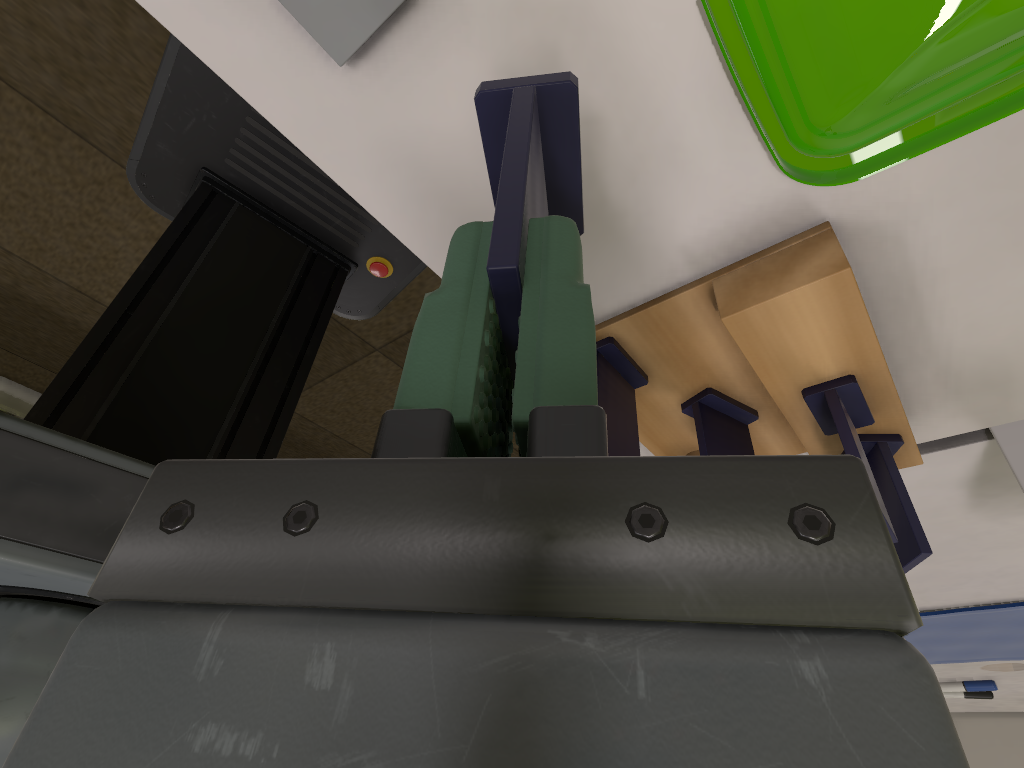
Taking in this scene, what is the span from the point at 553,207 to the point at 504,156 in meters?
0.051

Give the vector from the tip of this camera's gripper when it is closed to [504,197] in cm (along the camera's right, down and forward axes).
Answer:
(-0.5, -1.4, -1.9)

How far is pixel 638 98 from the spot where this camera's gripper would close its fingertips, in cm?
14.5

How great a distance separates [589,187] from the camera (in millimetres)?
259

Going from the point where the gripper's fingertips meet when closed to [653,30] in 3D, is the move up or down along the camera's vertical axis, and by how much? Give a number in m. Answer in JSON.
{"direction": "up", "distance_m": 0.111}

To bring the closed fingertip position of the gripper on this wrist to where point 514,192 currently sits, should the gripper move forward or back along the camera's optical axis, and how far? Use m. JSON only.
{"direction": "back", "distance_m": 0.018}

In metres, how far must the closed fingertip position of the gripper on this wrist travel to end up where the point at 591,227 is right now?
0.163

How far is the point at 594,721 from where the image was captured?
5.0 centimetres

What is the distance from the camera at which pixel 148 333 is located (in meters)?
0.677

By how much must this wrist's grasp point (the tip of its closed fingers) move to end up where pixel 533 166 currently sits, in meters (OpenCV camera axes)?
(0.002, -0.028, -0.001)

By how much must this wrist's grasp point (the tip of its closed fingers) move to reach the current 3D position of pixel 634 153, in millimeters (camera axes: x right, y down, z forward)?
(53, -81, 115)

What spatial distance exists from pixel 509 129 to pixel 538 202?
0.062 feet

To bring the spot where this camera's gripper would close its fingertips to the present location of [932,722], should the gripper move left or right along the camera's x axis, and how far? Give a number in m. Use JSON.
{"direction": "right", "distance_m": 0.034}

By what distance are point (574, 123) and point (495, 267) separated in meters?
0.074

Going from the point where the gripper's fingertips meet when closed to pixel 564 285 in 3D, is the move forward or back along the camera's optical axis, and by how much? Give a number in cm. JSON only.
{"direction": "back", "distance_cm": 3.1}

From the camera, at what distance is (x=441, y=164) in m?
0.255

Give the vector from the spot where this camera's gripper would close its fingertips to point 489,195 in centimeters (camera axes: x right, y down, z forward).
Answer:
(-1.4, -7.0, 13.7)

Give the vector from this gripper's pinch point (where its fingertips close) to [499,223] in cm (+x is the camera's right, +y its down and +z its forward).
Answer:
(-0.5, -0.8, -2.4)

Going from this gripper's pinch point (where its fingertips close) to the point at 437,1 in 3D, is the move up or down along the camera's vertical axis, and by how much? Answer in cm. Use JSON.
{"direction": "up", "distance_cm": 12.1}

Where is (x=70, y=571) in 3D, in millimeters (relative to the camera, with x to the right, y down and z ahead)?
(-257, 109, 312)
